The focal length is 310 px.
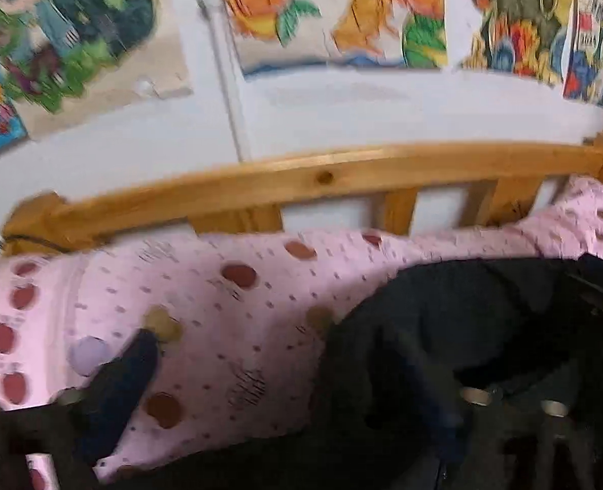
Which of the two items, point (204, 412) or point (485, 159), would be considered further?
point (485, 159)

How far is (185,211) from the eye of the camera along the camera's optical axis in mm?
354

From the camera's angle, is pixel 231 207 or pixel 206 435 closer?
pixel 206 435

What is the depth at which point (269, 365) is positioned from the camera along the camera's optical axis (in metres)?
0.14

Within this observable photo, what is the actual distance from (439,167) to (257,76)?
0.24m

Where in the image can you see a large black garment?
(454, 315)

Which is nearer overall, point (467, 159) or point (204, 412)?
point (204, 412)

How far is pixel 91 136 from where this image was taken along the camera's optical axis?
0.32m

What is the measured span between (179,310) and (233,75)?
283 millimetres

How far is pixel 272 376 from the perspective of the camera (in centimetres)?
13.9

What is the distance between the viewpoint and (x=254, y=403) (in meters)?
0.13

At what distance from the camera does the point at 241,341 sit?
0.14 m

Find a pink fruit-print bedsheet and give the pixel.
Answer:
(226, 300)

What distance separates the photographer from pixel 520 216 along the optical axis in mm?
450

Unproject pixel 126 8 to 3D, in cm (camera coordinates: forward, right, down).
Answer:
(22.6, -18.1, -26.0)

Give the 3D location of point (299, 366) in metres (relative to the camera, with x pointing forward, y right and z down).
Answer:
(0.146, 0.000, 0.059)

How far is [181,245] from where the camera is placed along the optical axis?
16.8 centimetres

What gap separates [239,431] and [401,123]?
387mm
